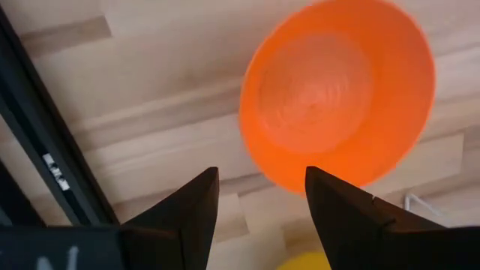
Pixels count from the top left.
If we only count the gripper's forward direction, how far is the orange bowl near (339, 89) from the fingertips? I need it in centimeters.
Answer:
Still 9.1 cm.
What planar move lines the claw up with the orange bowl, no forward motion? I need it in centimeters.
Answer:
6.4 cm to the right and 2.6 cm up, roughly.
